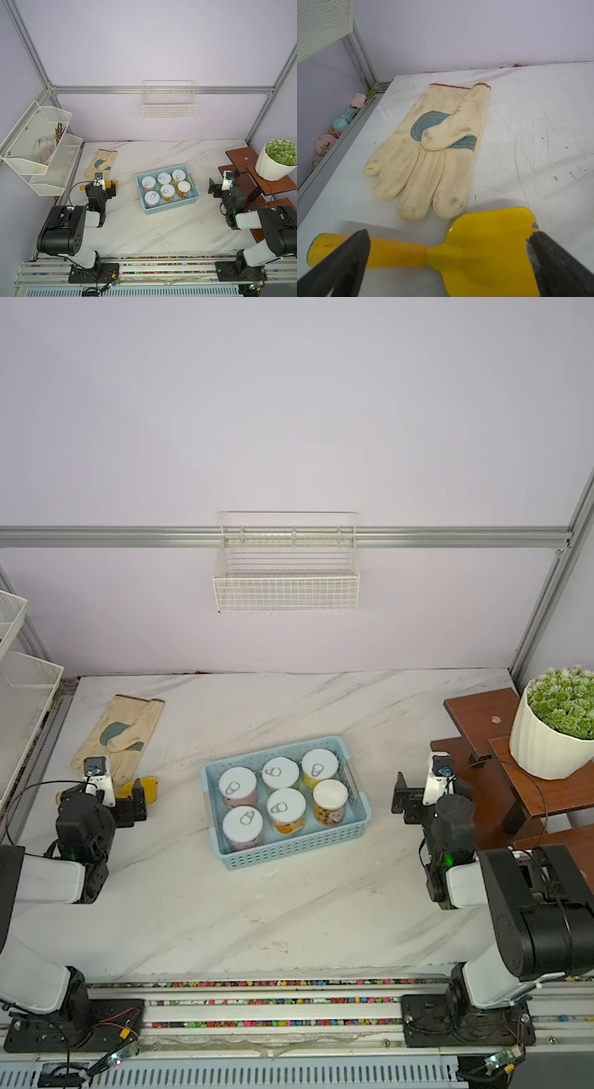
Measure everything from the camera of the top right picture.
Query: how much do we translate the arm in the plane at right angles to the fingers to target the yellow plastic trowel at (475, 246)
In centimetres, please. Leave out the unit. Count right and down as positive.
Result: 2.2, 5.8
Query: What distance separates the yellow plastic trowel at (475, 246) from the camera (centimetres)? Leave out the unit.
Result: 15.3
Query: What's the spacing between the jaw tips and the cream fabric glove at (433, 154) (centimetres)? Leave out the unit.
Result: 13.6
